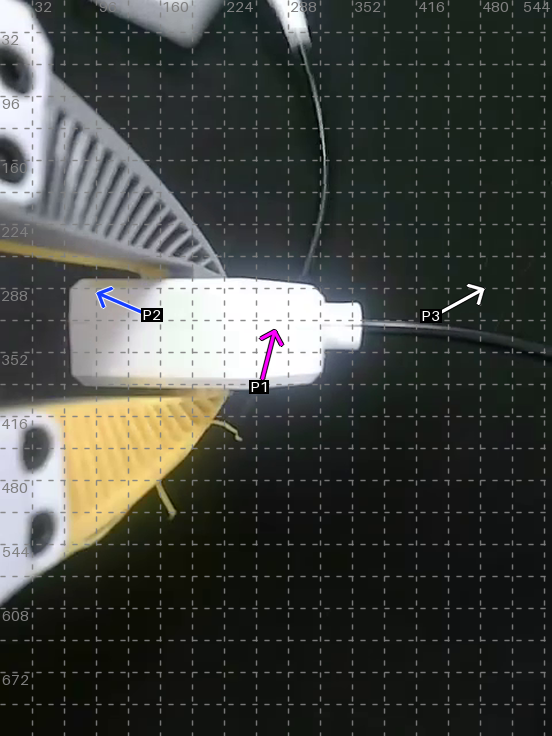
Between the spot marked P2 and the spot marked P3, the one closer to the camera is the spot marked P2.
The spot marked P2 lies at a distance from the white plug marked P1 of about 3.8cm.
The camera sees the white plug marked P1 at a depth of 11.1cm.
